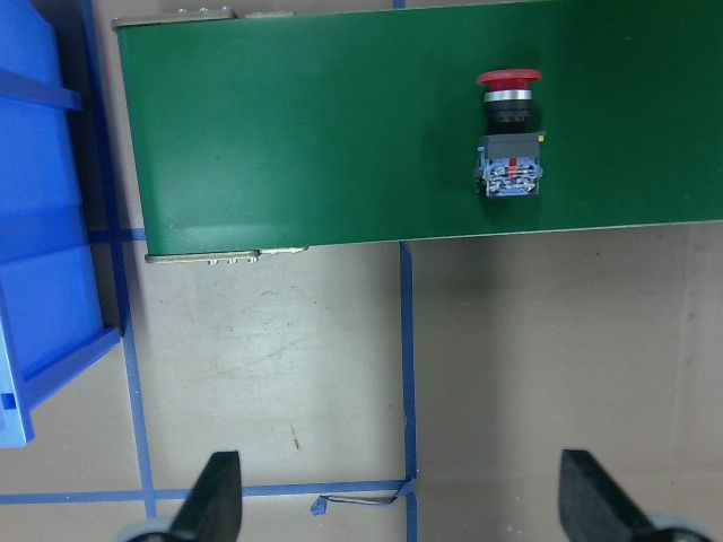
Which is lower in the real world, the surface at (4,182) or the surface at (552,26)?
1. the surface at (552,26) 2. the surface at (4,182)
1. the surface at (552,26)
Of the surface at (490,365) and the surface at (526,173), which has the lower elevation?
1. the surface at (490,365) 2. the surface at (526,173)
1. the surface at (490,365)
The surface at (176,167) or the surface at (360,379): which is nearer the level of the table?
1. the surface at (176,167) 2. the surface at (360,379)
2. the surface at (360,379)
